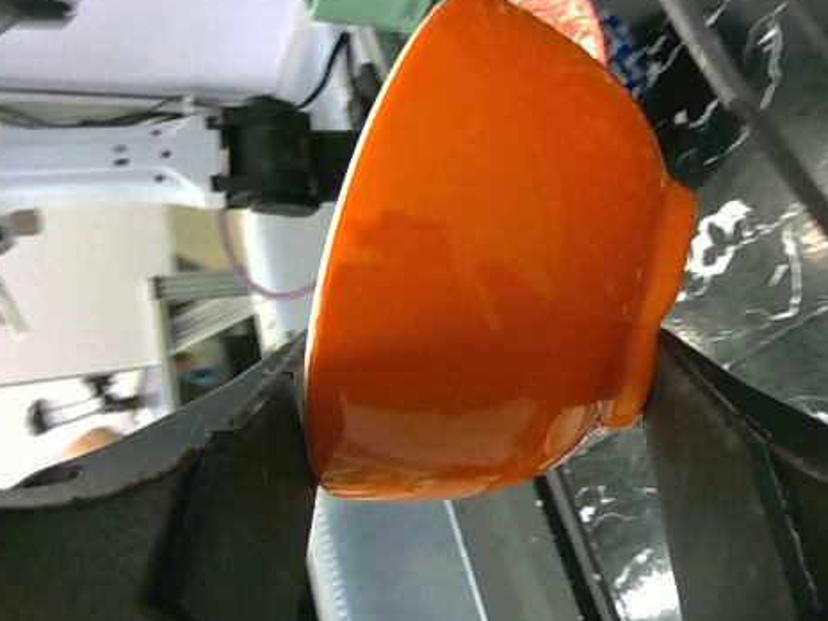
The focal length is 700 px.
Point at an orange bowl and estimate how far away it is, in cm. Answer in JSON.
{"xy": [508, 251], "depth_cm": 11.1}
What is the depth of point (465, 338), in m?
0.110
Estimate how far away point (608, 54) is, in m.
0.303
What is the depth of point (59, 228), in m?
2.350
